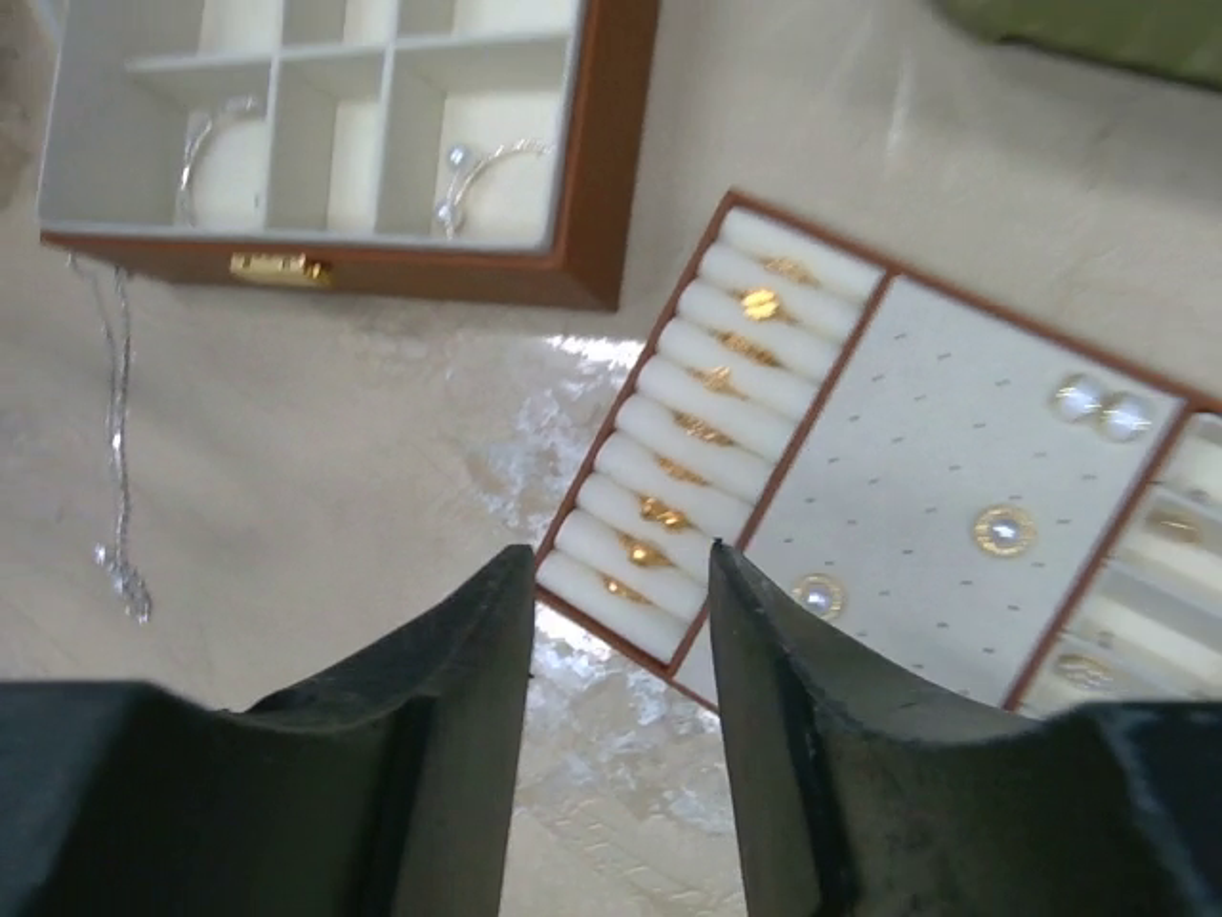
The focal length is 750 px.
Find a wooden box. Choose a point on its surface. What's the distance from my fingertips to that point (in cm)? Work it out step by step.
Where the fingertips would meet: pixel (619, 560), depth ≈ 14.9 cm
Wooden box: pixel (319, 186), depth ≈ 32.1 cm
Ahead = object depth - fingertip depth = 32.1 - 14.9 = 17.2 cm
Right of the fingertips ≈ -13.0 cm
Down from the fingertips ≈ -14.0 cm
Straight-line distance = √(ahead² + right² + down²) = √(17.2² + (-13.0)² + (-14.0)²) = 25.7 cm
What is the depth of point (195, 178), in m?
0.35
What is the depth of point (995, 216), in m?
0.25
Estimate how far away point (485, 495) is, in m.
0.30
